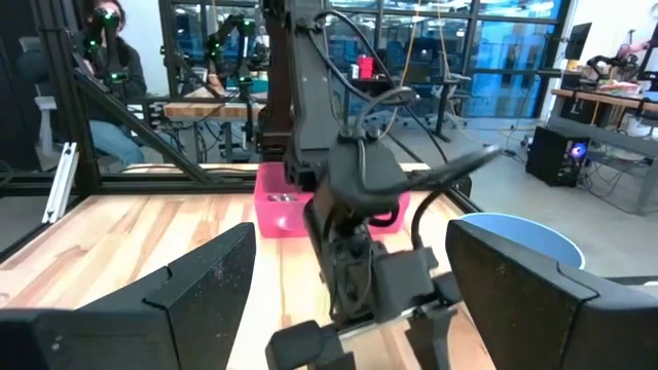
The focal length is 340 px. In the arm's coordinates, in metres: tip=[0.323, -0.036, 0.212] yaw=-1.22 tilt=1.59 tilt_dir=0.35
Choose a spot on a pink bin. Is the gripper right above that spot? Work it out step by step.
Pink bin: at (272, 206)
Spot straight below the gripper: below the picture
Error right in the picture ≈ -0.095 m
Error up in the picture ≈ 0.371 m
Picture right, in the arm's axes = (cos(yaw), sin(yaw)) = (cos(-1.22), sin(-1.22)) = (0.344, -0.939)
Picture up, in the arm's axes = (-sin(yaw), cos(yaw)) = (0.939, 0.344)
Move = error right · picture right + error up · picture up = -0.095 · (0.344, -0.939) + 0.371 · (0.939, 0.344) = (0.316, 0.217) m
Goal = tip + move = (0.323, -0.036) + (0.316, 0.217) = (0.639, 0.181) m
Distance to move = √(0.316² + 0.217²) = 0.383 m
Lined up (within 0.02 m)? 0.383 ≥ 0.02, so no
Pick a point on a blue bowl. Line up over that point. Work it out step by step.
Blue bowl: at (521, 230)
Spot straight below the gripper: below the picture
Error right in the picture ≈ 0.258 m
Error up in the picture ≈ 0.316 m
Picture right, in the arm's axes = (cos(yaw), sin(yaw)) = (cos(-1.22), sin(-1.22)) = (0.344, -0.939)
Picture up, in the arm's axes = (-sin(yaw), cos(yaw)) = (0.939, 0.344)
Move = error right · picture right + error up · picture up = 0.258 · (0.344, -0.939) + 0.316 · (0.939, 0.344) = (0.385, -0.134) m
Goal = tip + move = (0.323, -0.036) + (0.385, -0.134) = (0.708, -0.170) m
Distance to move = √(0.385² + (-0.134)²) = 0.408 m
Lined up before the move (within 0.02 m)? 0.408 ≥ 0.02, so no
